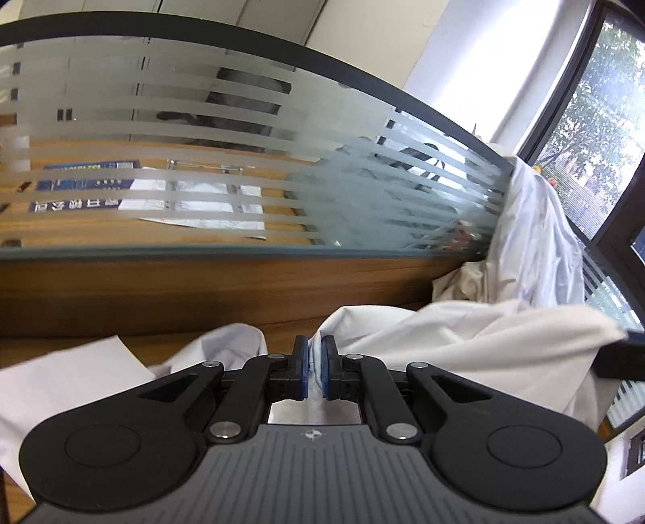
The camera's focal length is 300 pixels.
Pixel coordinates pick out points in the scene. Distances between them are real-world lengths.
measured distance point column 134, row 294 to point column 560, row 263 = 73.8cm
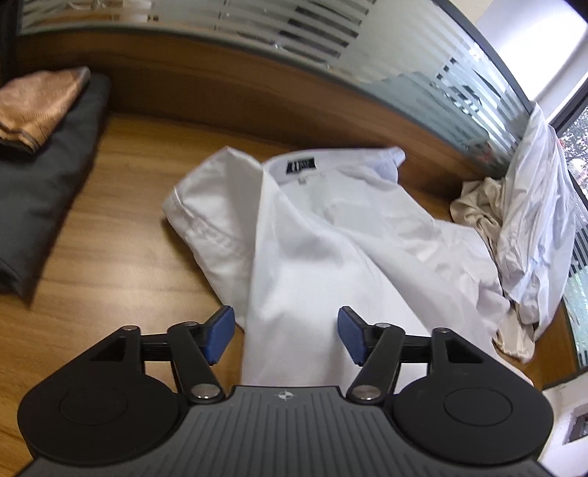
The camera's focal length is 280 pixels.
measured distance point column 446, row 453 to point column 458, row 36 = 50.5cm
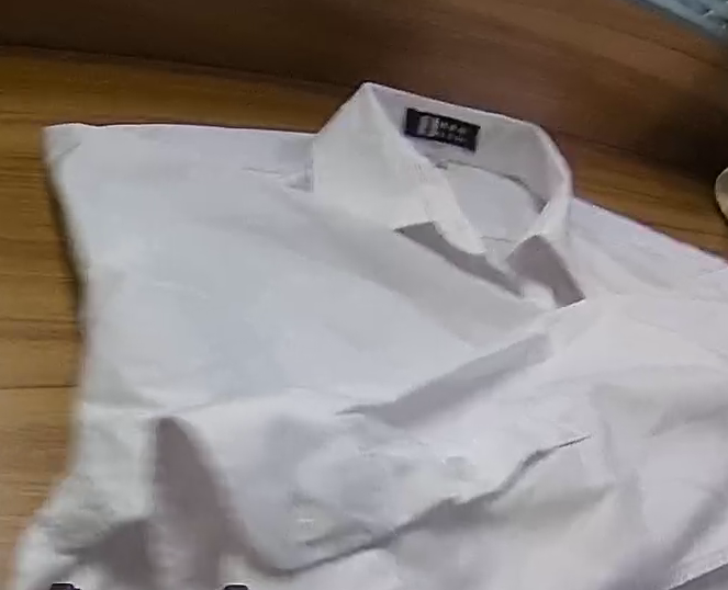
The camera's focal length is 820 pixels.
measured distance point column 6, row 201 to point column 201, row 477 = 18.5cm
